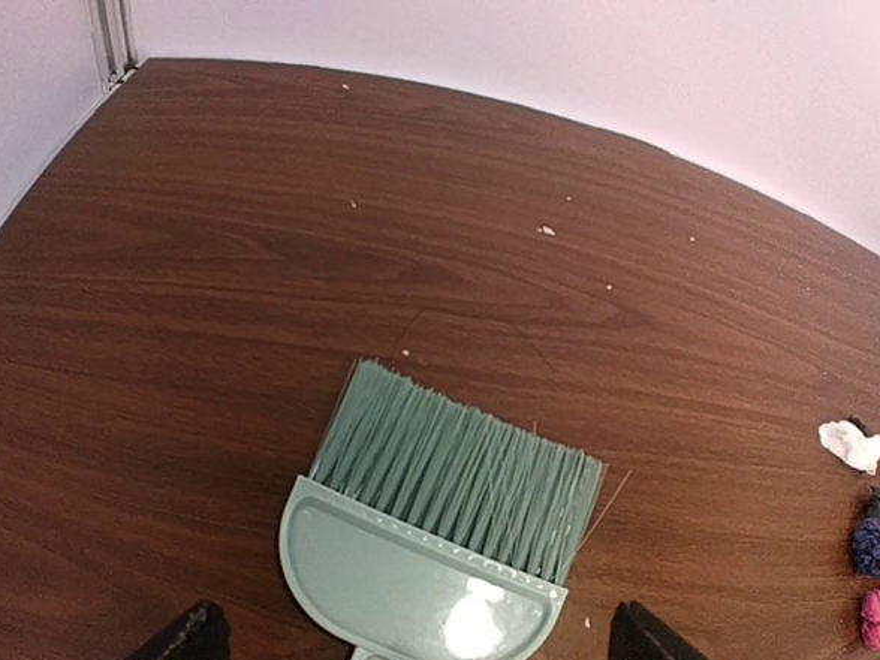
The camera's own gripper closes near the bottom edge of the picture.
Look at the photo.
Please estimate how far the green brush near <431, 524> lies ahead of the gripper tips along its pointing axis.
9cm
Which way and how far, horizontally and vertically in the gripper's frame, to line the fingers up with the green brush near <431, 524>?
1cm right, 5cm down
